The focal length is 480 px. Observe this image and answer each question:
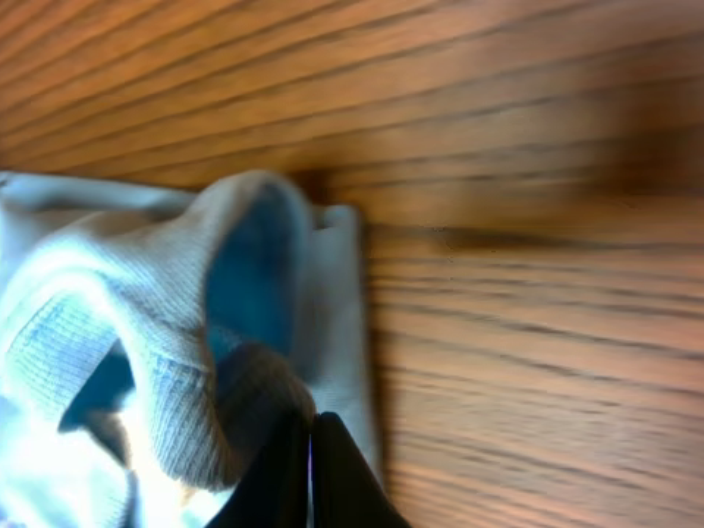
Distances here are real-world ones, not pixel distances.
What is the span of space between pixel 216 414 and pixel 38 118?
13.2 cm

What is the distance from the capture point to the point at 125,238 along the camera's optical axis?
0.373 ft

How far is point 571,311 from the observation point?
0.112 metres

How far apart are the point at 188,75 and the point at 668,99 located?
112 mm

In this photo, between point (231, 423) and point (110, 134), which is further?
point (110, 134)

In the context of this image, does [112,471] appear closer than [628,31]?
No

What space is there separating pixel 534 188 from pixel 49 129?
160 mm

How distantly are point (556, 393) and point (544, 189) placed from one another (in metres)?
0.051

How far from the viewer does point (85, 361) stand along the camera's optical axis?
0.123m

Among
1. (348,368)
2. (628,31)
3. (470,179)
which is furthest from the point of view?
(348,368)

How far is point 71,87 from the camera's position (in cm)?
14.8

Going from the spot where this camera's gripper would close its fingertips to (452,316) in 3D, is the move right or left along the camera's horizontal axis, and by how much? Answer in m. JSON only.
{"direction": "right", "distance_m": 0.034}

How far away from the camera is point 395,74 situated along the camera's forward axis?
10.8cm

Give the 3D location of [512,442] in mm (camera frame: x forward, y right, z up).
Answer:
(130, 42, -47)

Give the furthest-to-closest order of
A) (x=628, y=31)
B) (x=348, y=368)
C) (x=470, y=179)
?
(x=348, y=368) > (x=470, y=179) > (x=628, y=31)

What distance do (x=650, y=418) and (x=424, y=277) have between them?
0.194ft

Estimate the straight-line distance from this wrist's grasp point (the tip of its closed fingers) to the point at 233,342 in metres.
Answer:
0.030

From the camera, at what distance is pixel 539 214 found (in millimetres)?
107

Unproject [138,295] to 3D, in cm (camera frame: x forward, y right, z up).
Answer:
(10.4, -4.9, -0.7)

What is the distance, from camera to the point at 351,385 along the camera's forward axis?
0.449 feet

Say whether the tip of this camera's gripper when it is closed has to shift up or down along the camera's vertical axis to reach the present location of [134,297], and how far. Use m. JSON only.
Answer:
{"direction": "up", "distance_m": 0.027}

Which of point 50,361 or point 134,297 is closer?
point 134,297

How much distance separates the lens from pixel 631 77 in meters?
0.092

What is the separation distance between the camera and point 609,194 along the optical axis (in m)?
0.101

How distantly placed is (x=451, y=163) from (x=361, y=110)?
2.5 centimetres

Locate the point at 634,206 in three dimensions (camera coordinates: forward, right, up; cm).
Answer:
(10.0, 5.6, 1.2)

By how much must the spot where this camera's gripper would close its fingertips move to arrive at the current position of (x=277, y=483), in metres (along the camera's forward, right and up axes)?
(-0.031, -0.001, 0.005)
